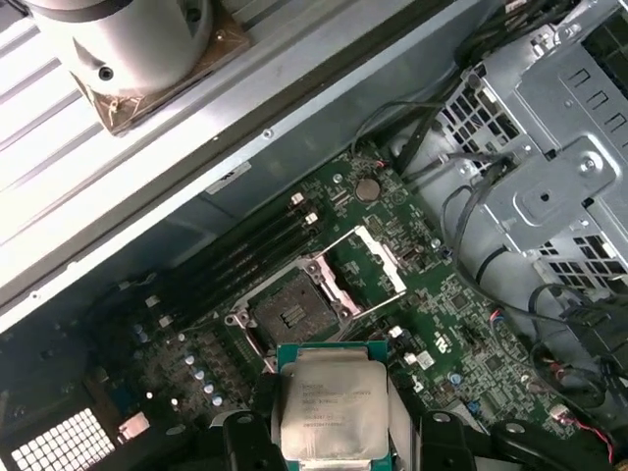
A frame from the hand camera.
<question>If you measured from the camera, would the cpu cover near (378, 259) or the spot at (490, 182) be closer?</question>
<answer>The spot at (490, 182)</answer>
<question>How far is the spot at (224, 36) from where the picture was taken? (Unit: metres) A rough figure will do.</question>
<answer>0.36 m</answer>
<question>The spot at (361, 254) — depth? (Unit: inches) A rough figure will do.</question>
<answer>13 in</answer>
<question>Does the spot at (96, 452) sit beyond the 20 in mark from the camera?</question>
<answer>No</answer>
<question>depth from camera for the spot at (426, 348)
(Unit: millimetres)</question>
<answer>328 mm</answer>
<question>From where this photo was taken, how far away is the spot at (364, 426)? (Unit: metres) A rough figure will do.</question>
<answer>0.15 m</answer>
